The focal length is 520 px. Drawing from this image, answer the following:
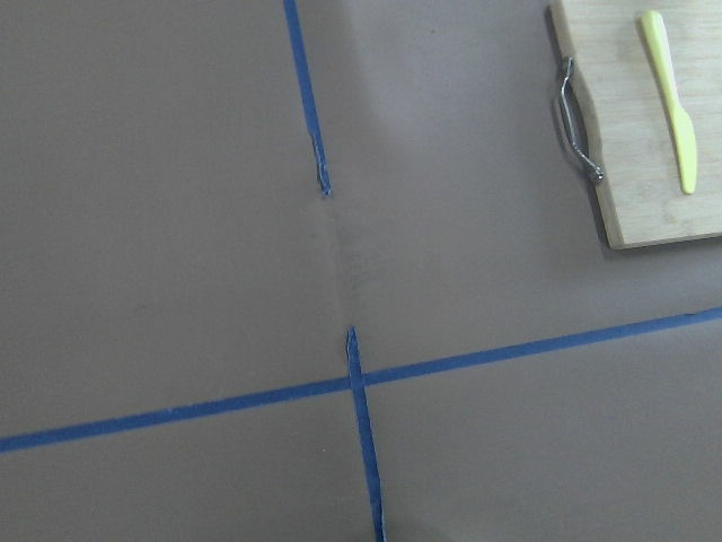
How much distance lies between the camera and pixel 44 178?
14.84 inches

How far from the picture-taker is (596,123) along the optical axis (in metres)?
0.460

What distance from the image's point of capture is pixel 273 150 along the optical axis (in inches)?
16.27

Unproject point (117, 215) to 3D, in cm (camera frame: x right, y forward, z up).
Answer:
(-17.8, 38.3, 4.3)

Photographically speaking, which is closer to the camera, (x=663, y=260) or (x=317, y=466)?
(x=317, y=466)

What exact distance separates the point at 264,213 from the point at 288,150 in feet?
0.182

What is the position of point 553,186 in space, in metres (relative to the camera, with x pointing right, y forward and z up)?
(0.166, 0.455, 0.076)

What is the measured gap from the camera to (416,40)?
0.455 meters

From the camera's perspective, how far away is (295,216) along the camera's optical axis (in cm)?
40.7

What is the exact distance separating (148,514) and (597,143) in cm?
45.8

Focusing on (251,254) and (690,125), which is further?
(690,125)

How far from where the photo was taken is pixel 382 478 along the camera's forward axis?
38.7 cm

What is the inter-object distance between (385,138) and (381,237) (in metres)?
0.084

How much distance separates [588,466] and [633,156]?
0.266m

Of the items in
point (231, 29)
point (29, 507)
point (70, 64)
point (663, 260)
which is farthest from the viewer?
point (663, 260)

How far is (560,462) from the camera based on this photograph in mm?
415

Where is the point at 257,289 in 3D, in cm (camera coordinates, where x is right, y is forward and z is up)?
(-7.8, 39.3, -1.2)

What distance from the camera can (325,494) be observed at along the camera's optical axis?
0.377 meters

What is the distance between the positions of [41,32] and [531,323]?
1.456ft

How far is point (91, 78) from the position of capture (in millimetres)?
396

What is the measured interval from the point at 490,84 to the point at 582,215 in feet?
0.459

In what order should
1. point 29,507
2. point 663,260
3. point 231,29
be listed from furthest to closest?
point 663,260, point 231,29, point 29,507

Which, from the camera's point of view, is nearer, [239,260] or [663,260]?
[239,260]
